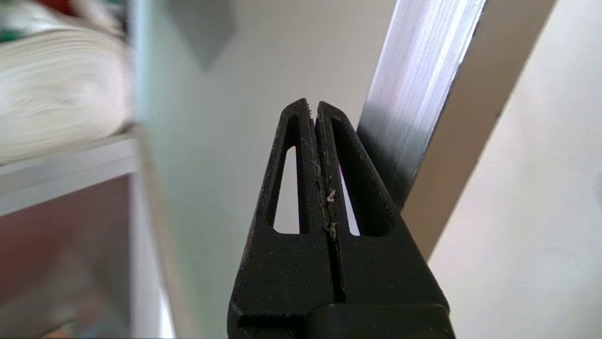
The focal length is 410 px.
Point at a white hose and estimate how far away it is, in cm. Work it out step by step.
Position in the image: (25, 97)
Endpoints: (16, 40), (40, 154)
Apparent size = √((40 - 16)² + (154 - 40)²) = 116 px
Physical size ≈ 18.5 cm
Distance from the camera = focal length · physical size / apparent size = 410 · 18.5 / 116 = 65.4 cm
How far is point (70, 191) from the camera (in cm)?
69.4
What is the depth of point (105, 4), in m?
0.682
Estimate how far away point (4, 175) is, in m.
0.601
